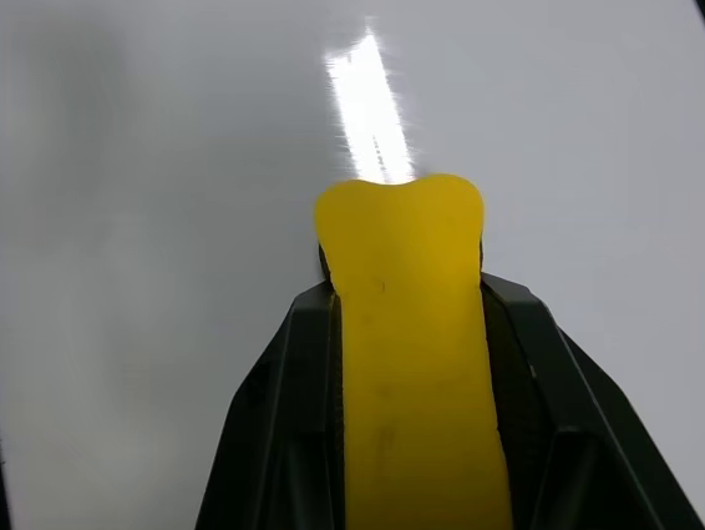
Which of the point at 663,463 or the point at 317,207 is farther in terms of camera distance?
the point at 317,207

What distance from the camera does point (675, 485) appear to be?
0.06 meters

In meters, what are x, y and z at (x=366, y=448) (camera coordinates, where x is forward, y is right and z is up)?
(0.074, 0.002, -0.027)

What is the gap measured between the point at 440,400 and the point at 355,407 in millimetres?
13

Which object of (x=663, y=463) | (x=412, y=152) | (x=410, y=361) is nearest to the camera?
(x=663, y=463)

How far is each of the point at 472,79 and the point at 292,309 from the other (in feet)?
0.30

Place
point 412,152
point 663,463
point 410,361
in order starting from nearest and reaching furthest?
point 663,463, point 410,361, point 412,152

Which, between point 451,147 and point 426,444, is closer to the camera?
point 426,444

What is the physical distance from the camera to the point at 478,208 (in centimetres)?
9.3

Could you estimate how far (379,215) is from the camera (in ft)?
0.30

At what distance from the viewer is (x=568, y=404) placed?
0.06 meters

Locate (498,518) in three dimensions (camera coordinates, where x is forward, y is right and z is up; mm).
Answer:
(70, 21, -36)

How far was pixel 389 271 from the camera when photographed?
0.09m

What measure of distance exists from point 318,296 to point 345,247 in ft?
0.03

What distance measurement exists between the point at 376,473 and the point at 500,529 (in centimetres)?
1.9

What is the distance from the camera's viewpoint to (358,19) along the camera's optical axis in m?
0.14

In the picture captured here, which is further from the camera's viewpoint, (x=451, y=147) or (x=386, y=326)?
(x=451, y=147)

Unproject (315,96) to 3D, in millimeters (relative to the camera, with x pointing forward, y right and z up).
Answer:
(132, -10, 46)

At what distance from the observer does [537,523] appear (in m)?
0.07

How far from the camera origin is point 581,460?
0.202 feet

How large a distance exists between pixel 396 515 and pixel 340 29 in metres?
0.12

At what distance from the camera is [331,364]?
7.2cm

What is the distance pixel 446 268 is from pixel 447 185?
18 mm
